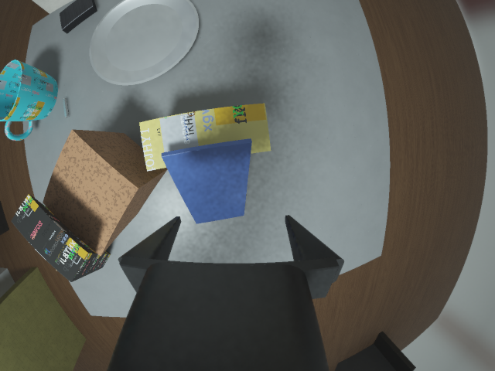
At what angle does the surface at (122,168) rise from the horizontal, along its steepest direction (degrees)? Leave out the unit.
90
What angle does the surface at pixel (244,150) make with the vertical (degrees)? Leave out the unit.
42
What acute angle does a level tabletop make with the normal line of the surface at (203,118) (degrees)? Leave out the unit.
90
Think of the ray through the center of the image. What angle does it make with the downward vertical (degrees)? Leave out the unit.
16
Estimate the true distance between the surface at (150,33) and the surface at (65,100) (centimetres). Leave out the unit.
18.5
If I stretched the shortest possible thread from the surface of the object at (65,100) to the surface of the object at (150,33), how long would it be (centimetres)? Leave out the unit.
7.4
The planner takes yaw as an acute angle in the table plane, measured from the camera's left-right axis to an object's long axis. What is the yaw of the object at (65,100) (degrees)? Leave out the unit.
76
